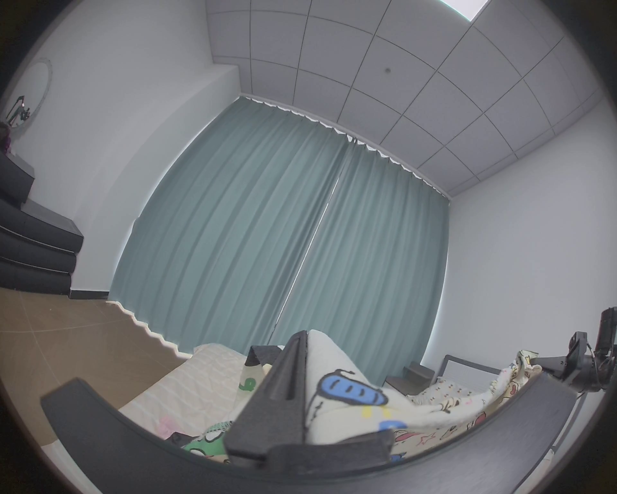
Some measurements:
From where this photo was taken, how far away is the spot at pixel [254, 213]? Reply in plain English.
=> The spot at pixel [254, 213] is at a depth of 1.45m.
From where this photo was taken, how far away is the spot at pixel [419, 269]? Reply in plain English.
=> The spot at pixel [419, 269] is at a depth of 1.62m.
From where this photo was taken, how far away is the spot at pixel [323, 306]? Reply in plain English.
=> The spot at pixel [323, 306] is at a depth of 1.39m.
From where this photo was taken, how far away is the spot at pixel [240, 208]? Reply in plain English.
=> The spot at pixel [240, 208] is at a depth of 1.44m.
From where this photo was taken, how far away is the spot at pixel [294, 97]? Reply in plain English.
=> The spot at pixel [294, 97] is at a depth of 1.60m.
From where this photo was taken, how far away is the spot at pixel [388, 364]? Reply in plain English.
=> The spot at pixel [388, 364] is at a depth of 1.38m.
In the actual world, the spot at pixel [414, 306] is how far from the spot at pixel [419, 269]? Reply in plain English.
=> distance from the spot at pixel [414, 306] to the spot at pixel [419, 269] is roughly 0.40m
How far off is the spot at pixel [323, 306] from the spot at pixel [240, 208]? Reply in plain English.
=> The estimated distance from the spot at pixel [323, 306] to the spot at pixel [240, 208] is 1.15m.
